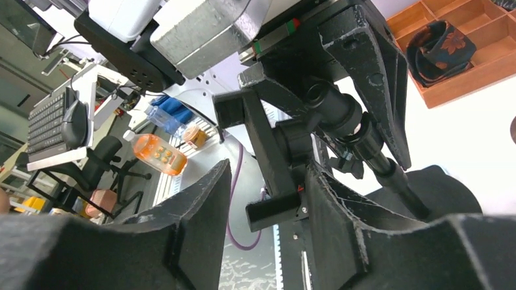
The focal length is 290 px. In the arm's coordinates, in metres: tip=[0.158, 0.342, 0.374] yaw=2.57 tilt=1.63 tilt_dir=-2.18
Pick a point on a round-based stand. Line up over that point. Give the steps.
Round-based stand: at (447, 197)
Where the gripper would land: (267, 165)
Gap right in the picture: about 0.078 m
Gap up in the picture: about 0.125 m (measured in the arm's xy plane; from this camera angle, the point appears below the landing spot)
Picture right, in the arm's axes = (cos(yaw), sin(yaw)) = (cos(2.57), sin(2.57)) = (-0.841, 0.541)
Picture up, in the arm's axes = (-sin(yaw), cos(yaw)) = (-0.541, -0.841)
Move = gap right * picture right + gap up * picture up = 0.078 * (-0.841, 0.541) + 0.125 * (-0.541, -0.841) = (-0.133, -0.063) m
Target = tip + move = (0.158, 0.342) + (-0.133, -0.063) = (0.025, 0.279) m
Distance to move = sqrt((-0.133)^2 + (-0.063)^2) = 0.147 m
Lined up already (within 0.02 m)? 0.147 >= 0.02, so no
